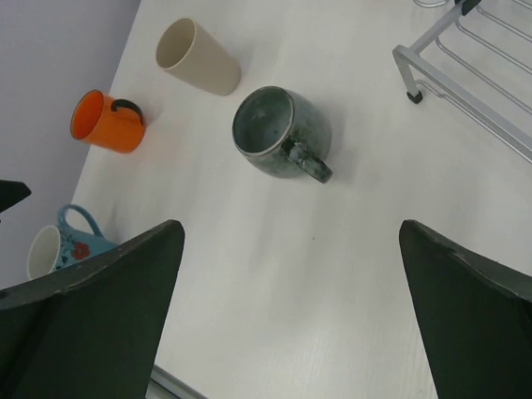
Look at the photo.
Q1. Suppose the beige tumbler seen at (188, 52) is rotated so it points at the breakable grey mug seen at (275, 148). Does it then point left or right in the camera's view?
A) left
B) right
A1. B

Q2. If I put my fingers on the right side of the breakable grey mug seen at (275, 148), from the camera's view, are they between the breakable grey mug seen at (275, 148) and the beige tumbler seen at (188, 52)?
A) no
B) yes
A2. A

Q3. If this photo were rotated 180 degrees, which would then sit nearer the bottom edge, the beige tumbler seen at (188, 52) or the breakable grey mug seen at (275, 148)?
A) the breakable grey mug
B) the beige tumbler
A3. B

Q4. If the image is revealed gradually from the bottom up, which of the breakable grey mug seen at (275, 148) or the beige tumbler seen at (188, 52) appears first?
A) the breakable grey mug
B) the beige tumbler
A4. A

